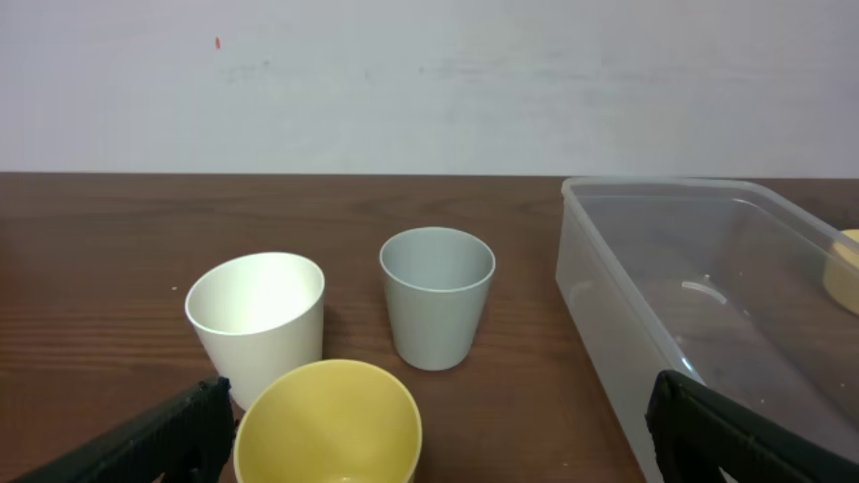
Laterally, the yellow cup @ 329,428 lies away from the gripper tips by 2.1 in left.
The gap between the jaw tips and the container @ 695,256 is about 15.9 in.
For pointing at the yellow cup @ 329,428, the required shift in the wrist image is down.
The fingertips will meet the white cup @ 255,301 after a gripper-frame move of 4.7 in left, 3.6 in down and 6.9 in forward.
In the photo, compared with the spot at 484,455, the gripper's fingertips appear higher.
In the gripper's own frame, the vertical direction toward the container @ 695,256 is down.
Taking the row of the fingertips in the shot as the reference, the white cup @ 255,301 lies above it.
